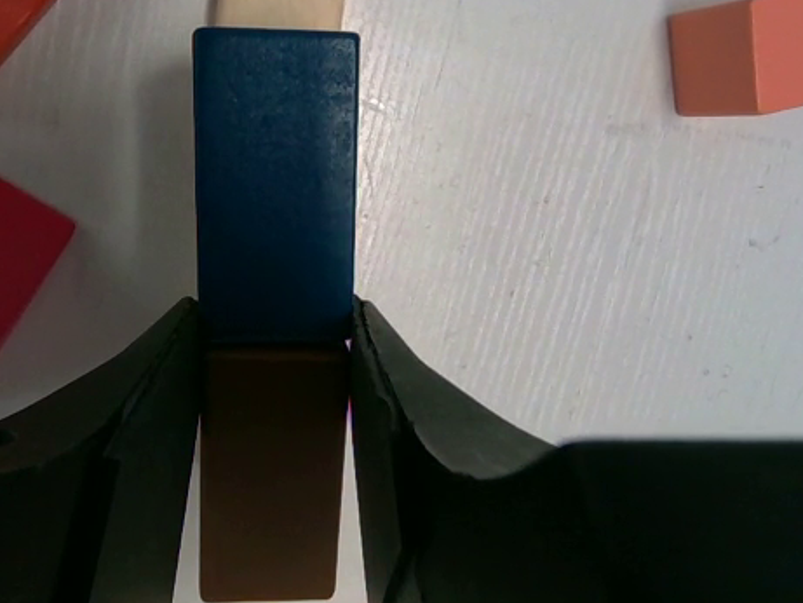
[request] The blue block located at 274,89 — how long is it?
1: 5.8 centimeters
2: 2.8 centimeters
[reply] 1: 5.8 centimeters
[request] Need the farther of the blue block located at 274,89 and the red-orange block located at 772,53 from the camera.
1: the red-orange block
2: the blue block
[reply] 1: the red-orange block
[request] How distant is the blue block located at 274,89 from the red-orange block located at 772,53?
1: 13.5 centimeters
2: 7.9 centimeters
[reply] 1: 13.5 centimeters
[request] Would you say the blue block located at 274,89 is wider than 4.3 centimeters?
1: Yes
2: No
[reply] 2: No
